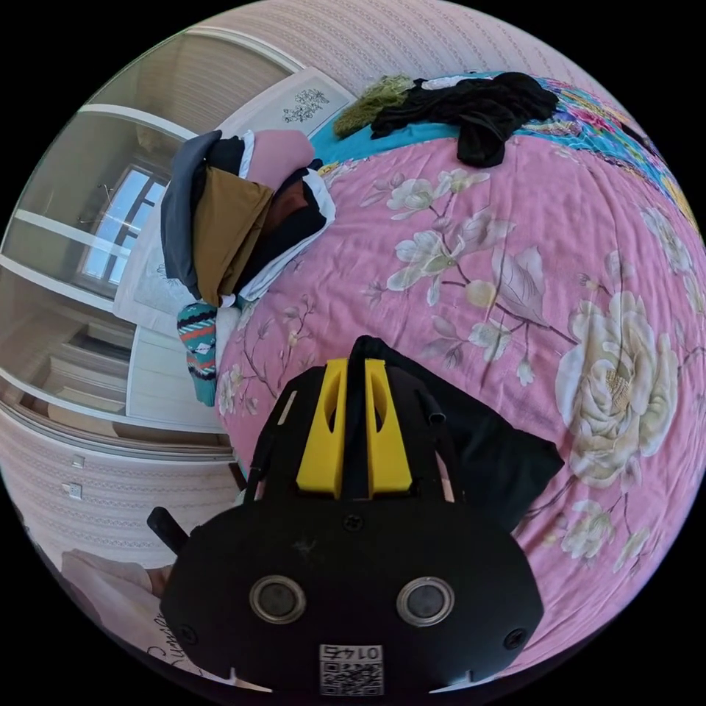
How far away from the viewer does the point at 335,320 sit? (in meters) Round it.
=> 0.29 meters
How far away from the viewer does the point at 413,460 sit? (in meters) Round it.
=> 0.06 meters
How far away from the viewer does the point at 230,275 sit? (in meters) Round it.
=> 0.32 meters
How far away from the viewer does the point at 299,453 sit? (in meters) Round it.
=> 0.07 meters
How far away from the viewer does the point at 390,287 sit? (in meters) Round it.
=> 0.25 meters
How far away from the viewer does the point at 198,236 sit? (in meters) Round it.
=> 0.26 meters
